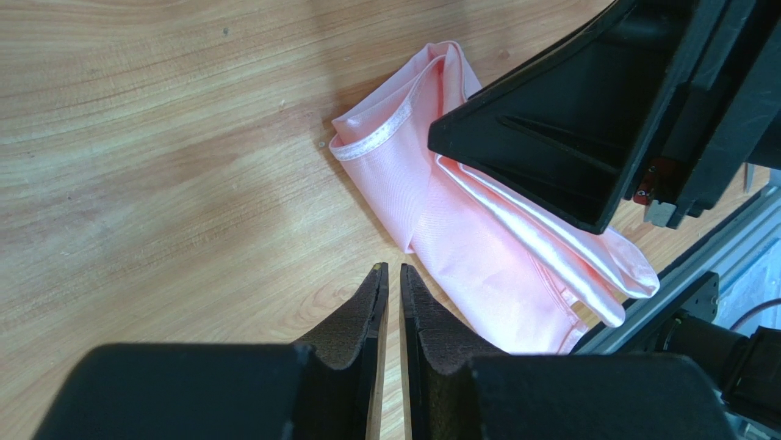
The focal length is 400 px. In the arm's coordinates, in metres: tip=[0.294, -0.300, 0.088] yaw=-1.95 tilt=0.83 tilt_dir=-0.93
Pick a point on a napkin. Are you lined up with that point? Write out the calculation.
Napkin: pixel (476, 247)
Going straight down, the gripper lands at: (324, 233)
Offset right in the picture ≈ 0.102 m
Offset up in the picture ≈ -0.019 m
Picture right, in the arm's axes = (cos(yaw), sin(yaw)) = (cos(-1.95), sin(-1.95)) = (-0.370, -0.929)
Picture up, in the arm's axes = (-sin(yaw), cos(yaw)) = (0.929, -0.370)
Move = offset right × picture right + offset up × picture up = 0.102 × (-0.370, -0.929) + (-0.019) × (0.929, -0.370) = (-0.055, -0.088) m
Goal = tip + move = (0.294, -0.300) + (-0.055, -0.088) = (0.239, -0.388) m
Distance to move = √((-0.055)² + (-0.088)²) = 0.104 m
Lined up (within 0.02 m)? 0.104 ≥ 0.02, so no
